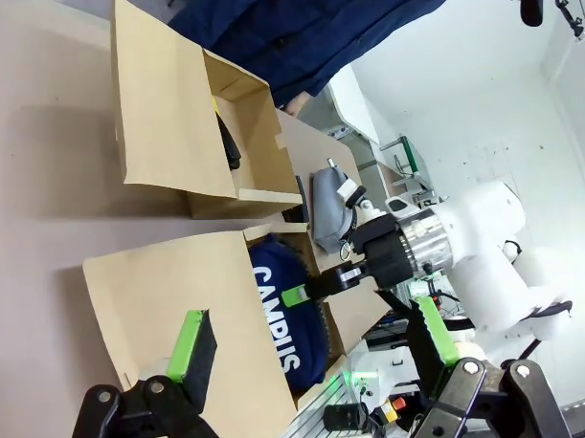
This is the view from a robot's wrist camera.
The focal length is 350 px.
distance from camera to the surface at (444, 161)	311.2 centimetres
lens-to-surface at (49, 220) distance	29.0 centimetres
measured depth of the surface at (496, 271)	41.2 centimetres
